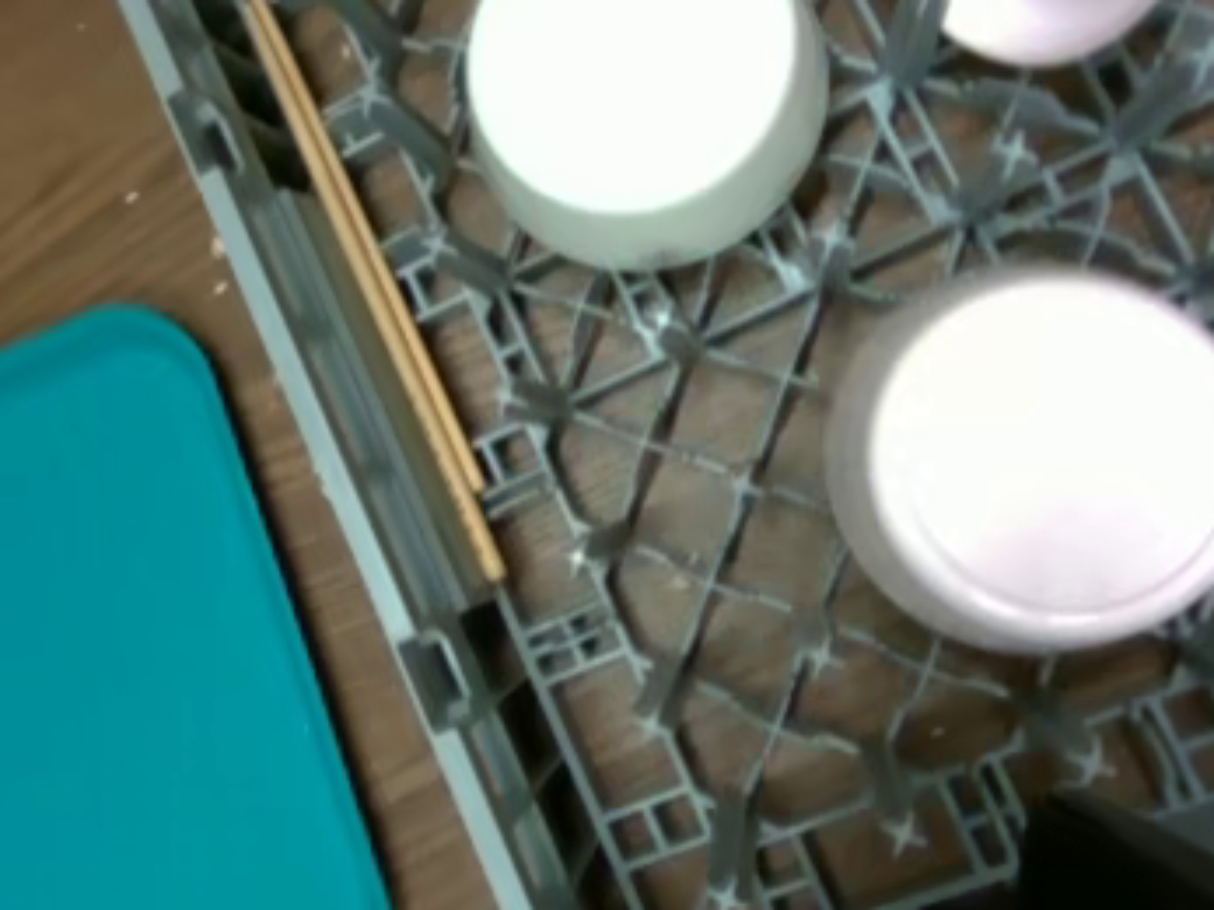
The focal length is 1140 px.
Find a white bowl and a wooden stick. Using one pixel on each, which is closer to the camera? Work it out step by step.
White bowl: at (641, 40), depth: about 33.1 cm
Wooden stick: at (348, 218), depth: about 42.9 cm
Compare the depths: 33.1 < 42.9
Closer to the camera: white bowl
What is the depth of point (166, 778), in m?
0.469
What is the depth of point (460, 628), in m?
0.376
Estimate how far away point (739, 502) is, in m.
0.401
